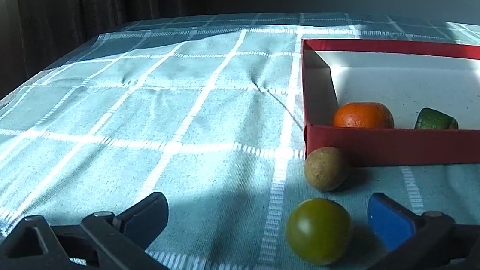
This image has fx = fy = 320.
the yellow-green tomato at (318, 226) vs the brown fruit at (325, 170) nearer camera:
the yellow-green tomato
the brown fruit at (325, 170) width, estimated:
2.7 centimetres
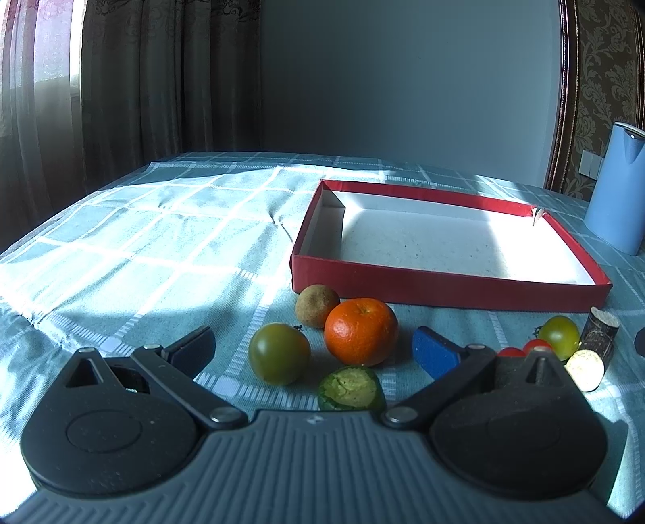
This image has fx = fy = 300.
the brownish round fruit at (317, 301) vs the red box nearer camera:
the brownish round fruit
the green tomato at (278, 350) width, estimated:
3.3 centimetres
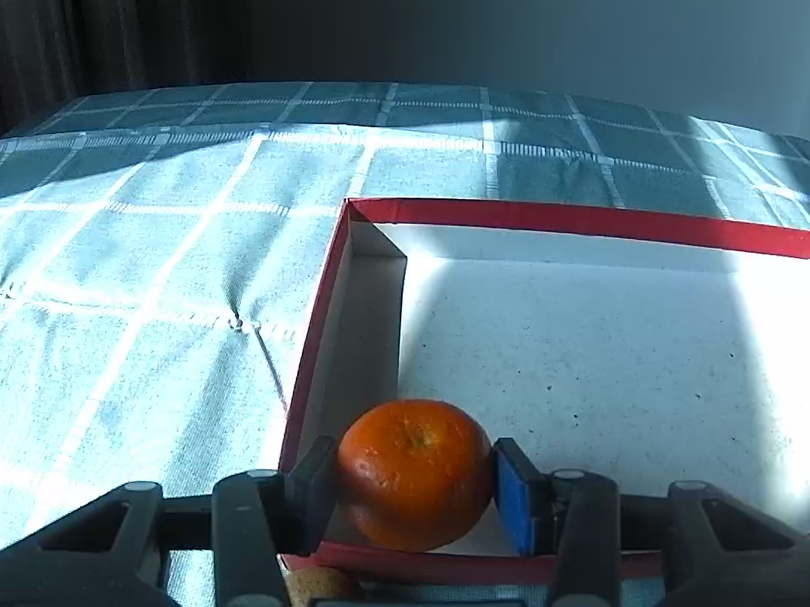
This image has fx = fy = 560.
the orange at (415, 468) width, estimated:
3.6 centimetres
